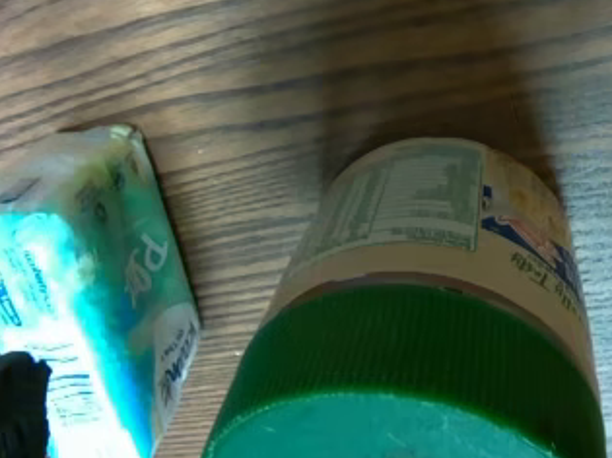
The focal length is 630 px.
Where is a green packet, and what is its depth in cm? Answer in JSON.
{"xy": [59, 231], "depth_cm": 13.0}
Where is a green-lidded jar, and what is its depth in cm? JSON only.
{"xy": [412, 402], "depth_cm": 7.9}
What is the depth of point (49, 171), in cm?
14.6
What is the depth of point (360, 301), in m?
0.095
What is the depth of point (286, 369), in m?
0.087
